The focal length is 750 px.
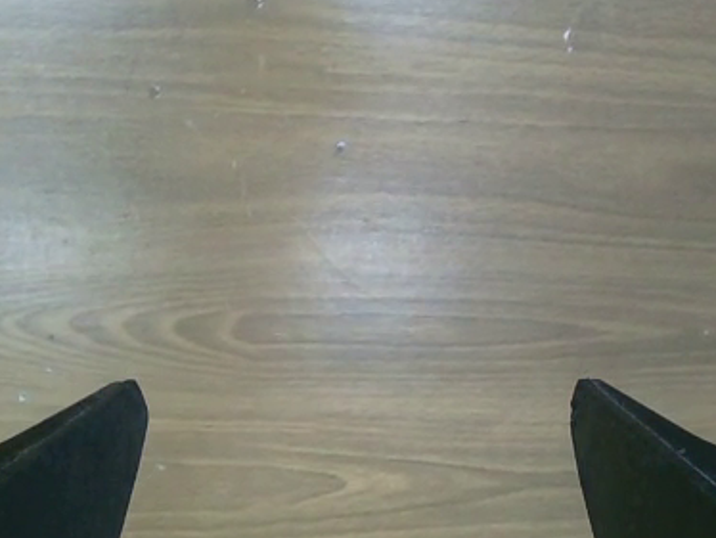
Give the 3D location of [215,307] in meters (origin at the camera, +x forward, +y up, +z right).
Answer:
(0.309, -0.016, -0.058)

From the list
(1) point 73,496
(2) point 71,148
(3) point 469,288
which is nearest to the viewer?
(1) point 73,496

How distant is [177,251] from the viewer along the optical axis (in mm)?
300

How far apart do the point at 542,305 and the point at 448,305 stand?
0.134 ft

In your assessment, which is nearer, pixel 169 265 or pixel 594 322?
pixel 169 265

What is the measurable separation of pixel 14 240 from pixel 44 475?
0.692ft

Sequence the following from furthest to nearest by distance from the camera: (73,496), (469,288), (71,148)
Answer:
1. (469,288)
2. (71,148)
3. (73,496)

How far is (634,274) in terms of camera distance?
1.045ft

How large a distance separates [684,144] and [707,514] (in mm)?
248

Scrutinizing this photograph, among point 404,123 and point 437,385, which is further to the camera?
point 437,385

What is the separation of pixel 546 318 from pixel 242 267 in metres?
0.131

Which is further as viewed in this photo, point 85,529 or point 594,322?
point 594,322

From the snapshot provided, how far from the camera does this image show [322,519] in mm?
347

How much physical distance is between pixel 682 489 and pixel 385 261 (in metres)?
0.221

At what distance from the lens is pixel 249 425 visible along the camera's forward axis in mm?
328

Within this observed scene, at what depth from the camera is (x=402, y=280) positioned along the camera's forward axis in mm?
311

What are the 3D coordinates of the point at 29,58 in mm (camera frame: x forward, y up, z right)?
(273, 75, -117)

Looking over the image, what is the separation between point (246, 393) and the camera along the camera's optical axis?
12.71 inches

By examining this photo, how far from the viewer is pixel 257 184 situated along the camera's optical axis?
0.294m

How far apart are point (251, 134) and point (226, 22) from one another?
4.1 cm

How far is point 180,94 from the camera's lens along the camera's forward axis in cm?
28.1

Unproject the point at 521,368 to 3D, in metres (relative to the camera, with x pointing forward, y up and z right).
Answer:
(0.329, -0.044, 0.072)

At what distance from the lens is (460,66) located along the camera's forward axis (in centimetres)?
28.5
